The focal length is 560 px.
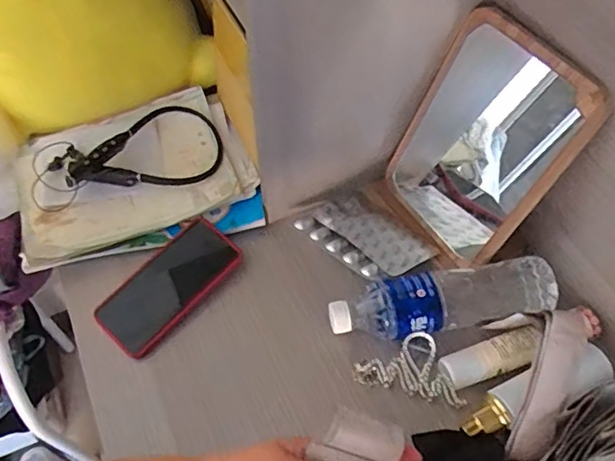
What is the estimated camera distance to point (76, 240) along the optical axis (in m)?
0.614

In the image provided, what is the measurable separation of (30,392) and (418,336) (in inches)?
30.61

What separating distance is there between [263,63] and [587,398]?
0.407 m

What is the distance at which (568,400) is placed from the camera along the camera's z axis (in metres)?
0.513

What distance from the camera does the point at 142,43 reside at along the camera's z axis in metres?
0.643

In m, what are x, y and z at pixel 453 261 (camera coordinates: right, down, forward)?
(0.156, 0.034, 0.610)

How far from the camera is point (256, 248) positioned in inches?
24.74

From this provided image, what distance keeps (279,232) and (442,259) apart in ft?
0.597

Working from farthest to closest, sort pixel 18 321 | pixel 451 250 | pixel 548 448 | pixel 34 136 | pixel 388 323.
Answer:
1. pixel 18 321
2. pixel 34 136
3. pixel 451 250
4. pixel 388 323
5. pixel 548 448

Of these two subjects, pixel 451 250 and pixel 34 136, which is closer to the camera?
pixel 451 250

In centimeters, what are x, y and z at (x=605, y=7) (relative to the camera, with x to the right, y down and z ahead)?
(26.9, -20.2, 52.3)

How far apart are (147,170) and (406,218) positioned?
0.316 m

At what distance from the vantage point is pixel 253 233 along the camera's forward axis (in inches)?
25.75

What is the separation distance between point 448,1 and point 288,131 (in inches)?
7.36

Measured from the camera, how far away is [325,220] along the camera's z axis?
64.2cm

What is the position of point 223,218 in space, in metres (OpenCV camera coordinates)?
(-0.100, -0.015, 0.653)

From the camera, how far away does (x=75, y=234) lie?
2.031ft

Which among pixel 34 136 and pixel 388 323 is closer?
pixel 388 323

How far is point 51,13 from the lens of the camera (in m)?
0.565

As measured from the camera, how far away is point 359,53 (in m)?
0.514

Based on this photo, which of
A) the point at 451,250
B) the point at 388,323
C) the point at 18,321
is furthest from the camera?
the point at 18,321

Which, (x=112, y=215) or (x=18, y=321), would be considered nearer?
(x=112, y=215)

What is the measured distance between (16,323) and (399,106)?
0.811 meters
